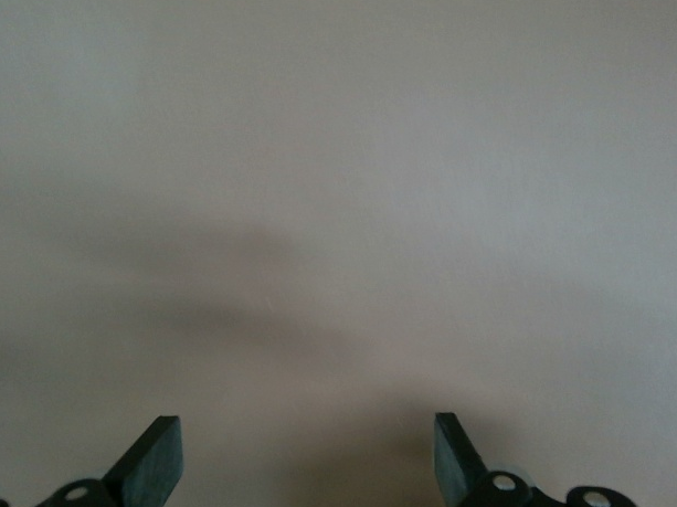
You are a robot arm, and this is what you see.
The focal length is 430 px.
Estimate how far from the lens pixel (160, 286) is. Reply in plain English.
Around 0.319 m.
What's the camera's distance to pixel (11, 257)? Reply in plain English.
Roughly 0.309 m.
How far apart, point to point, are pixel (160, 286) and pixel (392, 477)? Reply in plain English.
0.243 m or so.
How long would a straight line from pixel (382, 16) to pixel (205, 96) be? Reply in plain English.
Best guess: 0.138 m.
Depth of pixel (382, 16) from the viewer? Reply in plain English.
0.305 m or so.
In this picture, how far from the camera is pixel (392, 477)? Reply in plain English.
Looks like 0.351 m.
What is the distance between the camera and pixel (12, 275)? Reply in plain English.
Depth: 0.311 m.
